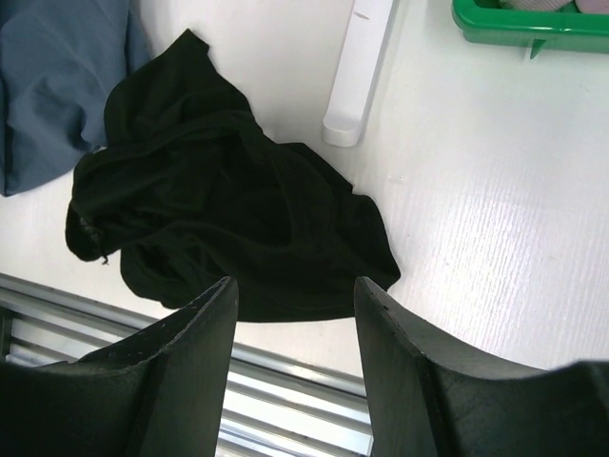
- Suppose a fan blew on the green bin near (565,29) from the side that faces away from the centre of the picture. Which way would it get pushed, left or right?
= left
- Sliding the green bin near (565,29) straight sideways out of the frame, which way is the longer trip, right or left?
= left
